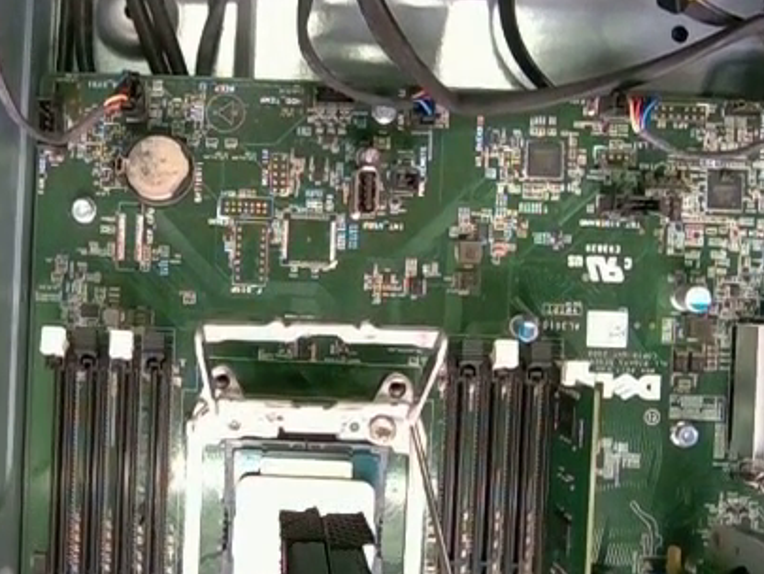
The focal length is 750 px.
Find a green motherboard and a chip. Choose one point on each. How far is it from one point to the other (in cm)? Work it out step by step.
Green motherboard: at (576, 270), depth ≈ 23.7 cm
Chip: at (544, 155), depth ≈ 23.7 cm
Offset in the image plane ≈ 3.8 cm
Depth offset = 23.7 − 23.7 = 0.0 cm
Distance = √(offset in the image plane² + depth offset²) = √(3.8² + 0.0²) = 3.8 cm
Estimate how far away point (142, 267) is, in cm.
23.9
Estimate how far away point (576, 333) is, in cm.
23.8
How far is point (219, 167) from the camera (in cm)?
23.9
